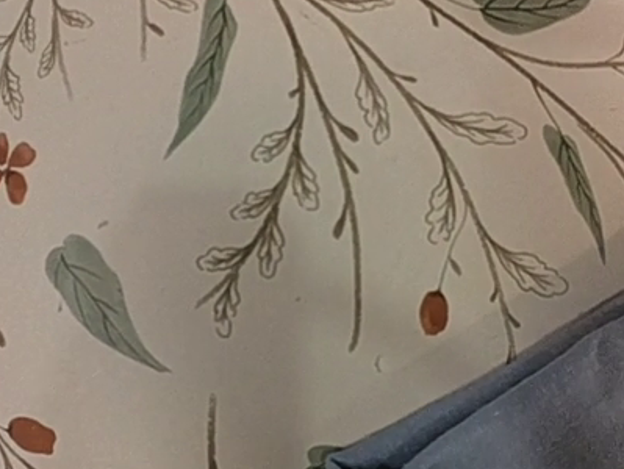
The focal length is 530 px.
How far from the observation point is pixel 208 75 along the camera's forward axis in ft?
0.328

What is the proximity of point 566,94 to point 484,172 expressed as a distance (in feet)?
0.088

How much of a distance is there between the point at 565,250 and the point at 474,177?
24 mm

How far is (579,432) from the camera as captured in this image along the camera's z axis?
0.088m

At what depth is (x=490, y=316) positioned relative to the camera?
0.097m

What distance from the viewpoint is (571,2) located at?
0.103 meters

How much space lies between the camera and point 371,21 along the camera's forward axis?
0.333ft

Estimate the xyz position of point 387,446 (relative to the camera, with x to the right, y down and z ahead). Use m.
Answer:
(0.014, 0.040, 0.094)

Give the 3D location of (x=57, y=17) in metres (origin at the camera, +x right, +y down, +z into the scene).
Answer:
(-0.056, -0.047, 0.101)

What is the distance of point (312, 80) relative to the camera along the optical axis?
100 mm

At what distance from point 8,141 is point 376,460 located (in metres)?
0.098

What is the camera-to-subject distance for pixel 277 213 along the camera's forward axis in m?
0.098

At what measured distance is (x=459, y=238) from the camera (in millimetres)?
98

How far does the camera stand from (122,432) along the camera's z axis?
9.4cm

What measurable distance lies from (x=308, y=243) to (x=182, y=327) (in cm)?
2.8

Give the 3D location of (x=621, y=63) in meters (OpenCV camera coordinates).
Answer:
(0.069, -0.040, 0.102)

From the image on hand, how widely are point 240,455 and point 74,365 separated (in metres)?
0.037
